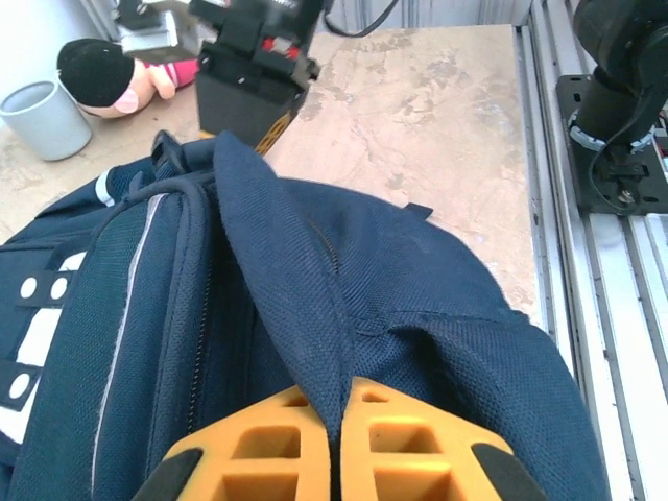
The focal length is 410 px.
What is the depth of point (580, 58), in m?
0.484
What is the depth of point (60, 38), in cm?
73.2
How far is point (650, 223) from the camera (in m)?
0.329
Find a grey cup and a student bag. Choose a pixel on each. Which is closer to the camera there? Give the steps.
Grey cup: at (41, 117), depth ≈ 46.5 cm
Student bag: at (397, 314), depth ≈ 10.9 cm
Depths: 10.9 < 46.5
Answer: student bag
